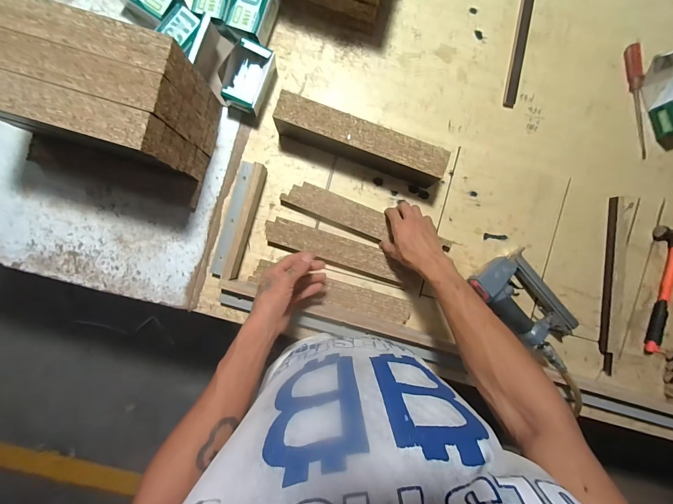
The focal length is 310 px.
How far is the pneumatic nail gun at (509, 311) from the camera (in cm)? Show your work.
Edge pixels: (481, 269), (566, 371)
True size across the line of sight ≈ 26.0 cm
Size in the image = √((566 - 481)² + (371 - 269)²) = 133 px
Distance = focal length × true size / size in the image = 310 × 26.0 / 133 = 60.6 cm
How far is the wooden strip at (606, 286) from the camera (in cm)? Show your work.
Edge pixels: (611, 198), (604, 373)
True size across the line of sight ≈ 35.7 cm
Size in the image = √((611 - 604)² + (373 - 198)²) = 175 px
Distance = focal length × true size / size in the image = 310 × 35.7 / 175 = 63.2 cm
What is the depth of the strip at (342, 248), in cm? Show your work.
Edge pixels: (265, 228), (417, 277)
True size across the line of sight ≈ 30.9 cm
Size in the image = √((417 - 265)² + (277 - 228)²) = 160 px
Distance = focal length × true size / size in the image = 310 × 30.9 / 160 = 59.9 cm
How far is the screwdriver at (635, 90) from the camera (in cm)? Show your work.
Edge pixels: (631, 43), (644, 159)
True size across the line of sight ≈ 23.4 cm
Size in the image = √((644 - 631)² + (159 - 43)²) = 117 px
Distance = focal length × true size / size in the image = 310 × 23.4 / 117 = 62.0 cm
